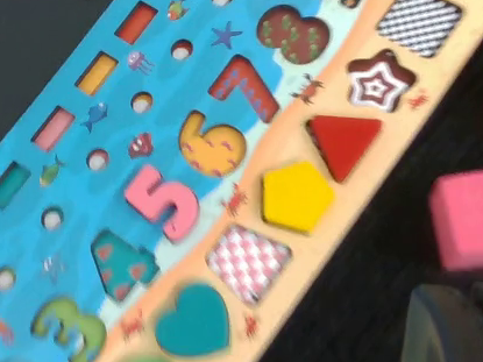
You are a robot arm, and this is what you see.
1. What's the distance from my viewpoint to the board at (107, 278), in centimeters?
~34.6 cm
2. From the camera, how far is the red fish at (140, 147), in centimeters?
~36.7 cm
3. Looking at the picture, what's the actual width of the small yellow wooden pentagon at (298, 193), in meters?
~0.034 m
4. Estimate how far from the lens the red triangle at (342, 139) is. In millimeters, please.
~345 mm
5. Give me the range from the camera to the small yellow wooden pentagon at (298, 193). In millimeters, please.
~340 mm
